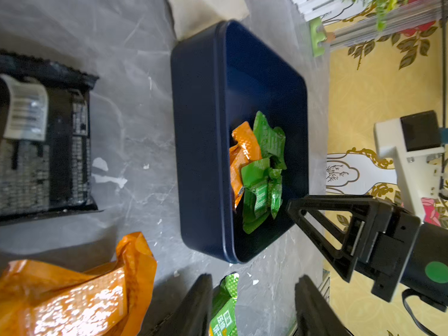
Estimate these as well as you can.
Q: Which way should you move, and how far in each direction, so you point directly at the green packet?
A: Left: 27 millimeters, down: 130 millimeters.
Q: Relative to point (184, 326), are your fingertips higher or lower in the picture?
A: Higher.
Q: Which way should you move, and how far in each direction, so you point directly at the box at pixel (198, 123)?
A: Left: 41 millimeters, up: 49 millimeters.
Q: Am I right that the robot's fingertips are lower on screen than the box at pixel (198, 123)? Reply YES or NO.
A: YES.
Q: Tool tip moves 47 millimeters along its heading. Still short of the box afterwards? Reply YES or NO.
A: YES.
